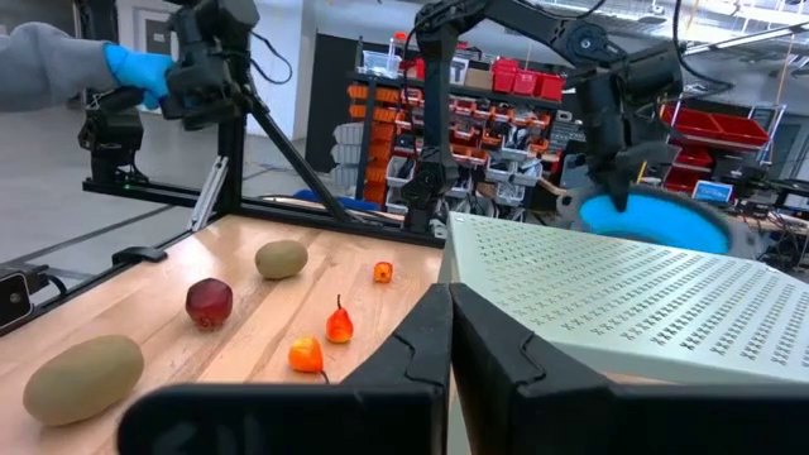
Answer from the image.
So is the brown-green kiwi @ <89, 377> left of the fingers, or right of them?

Left

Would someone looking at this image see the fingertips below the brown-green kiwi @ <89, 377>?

No

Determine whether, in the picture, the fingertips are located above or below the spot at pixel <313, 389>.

Above

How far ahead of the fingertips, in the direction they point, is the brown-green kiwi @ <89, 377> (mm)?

131 millimeters

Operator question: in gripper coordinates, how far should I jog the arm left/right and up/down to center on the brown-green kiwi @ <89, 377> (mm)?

232 millimeters to the left and 140 millimeters down

